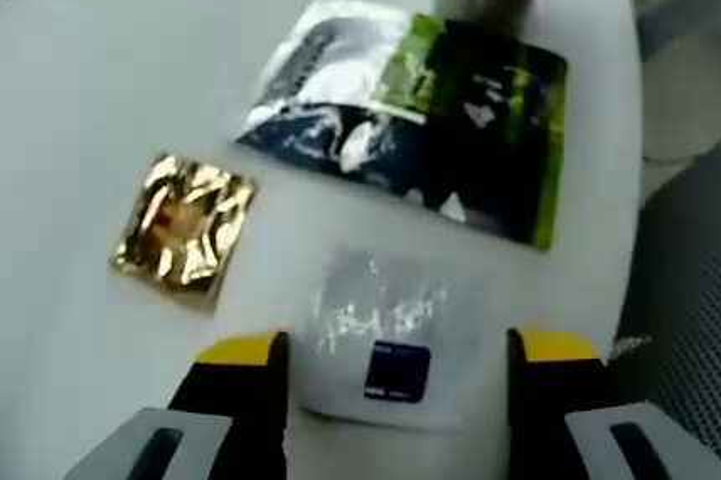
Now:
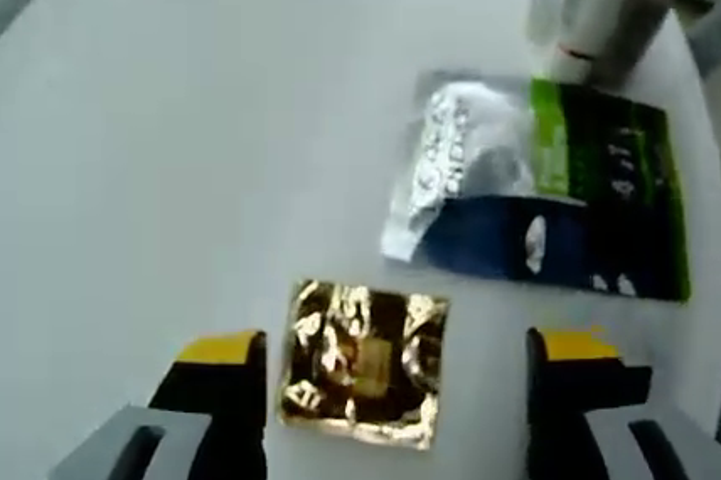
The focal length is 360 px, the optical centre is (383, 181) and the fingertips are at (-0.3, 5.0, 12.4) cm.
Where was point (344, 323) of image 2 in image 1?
[172, 189]
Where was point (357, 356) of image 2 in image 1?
[174, 217]
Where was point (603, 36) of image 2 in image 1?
out of view
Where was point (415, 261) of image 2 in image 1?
[249, 149]
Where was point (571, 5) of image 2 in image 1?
out of view
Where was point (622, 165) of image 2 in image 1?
[486, 95]
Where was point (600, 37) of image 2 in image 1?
out of view
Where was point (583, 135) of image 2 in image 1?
[444, 61]
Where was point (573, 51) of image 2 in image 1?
out of view
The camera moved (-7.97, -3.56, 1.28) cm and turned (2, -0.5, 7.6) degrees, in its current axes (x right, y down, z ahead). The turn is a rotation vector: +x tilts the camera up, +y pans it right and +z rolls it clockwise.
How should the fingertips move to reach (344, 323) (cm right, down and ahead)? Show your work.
Same point in image 1: (172, 189)
Lens distortion: too large to triangulate
Depth ≈ 13.8 cm
Right of the camera ≈ -1.6 cm
Down from the camera ≈ 5.8 cm
Offset = (right, down, depth) - fingertips = (-1.6, 5.8, 13.8) - (-0.3, 5.0, 12.4) = (-1.3, 0.8, 1.4) cm
Between the fingers? maybe
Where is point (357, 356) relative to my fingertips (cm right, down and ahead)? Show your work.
Same point in image 1: (174, 217)
Lens distortion: too large to triangulate
Depth ≈ 13.1 cm
Right of the camera ≈ -1.0 cm
Down from the camera ≈ 7.0 cm
Offset = (right, down, depth) - fingertips = (-1.0, 7.0, 13.1) - (-0.3, 5.0, 12.4) = (-0.7, 2.0, 0.7) cm
Between the fingers? no
